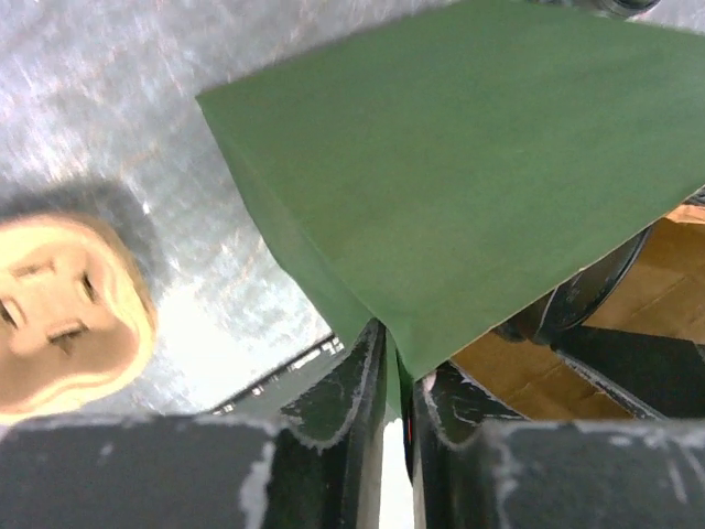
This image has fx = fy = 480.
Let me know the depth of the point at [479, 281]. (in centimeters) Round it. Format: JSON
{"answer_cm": 12}
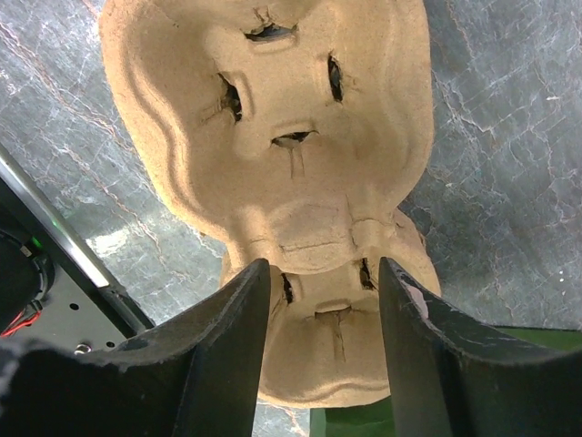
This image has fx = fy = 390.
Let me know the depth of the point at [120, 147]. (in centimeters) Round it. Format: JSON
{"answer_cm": 23}
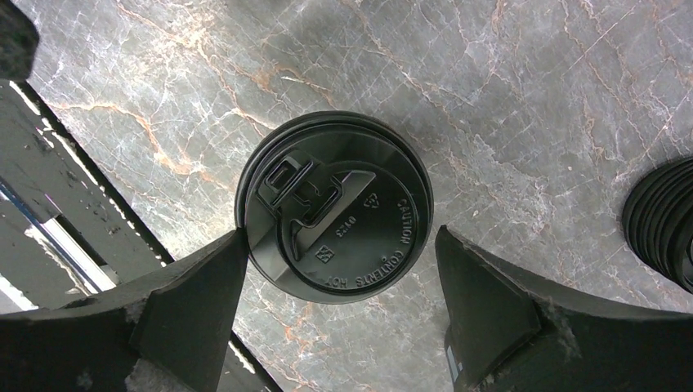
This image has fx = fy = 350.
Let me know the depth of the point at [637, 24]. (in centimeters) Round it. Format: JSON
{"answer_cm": 22}
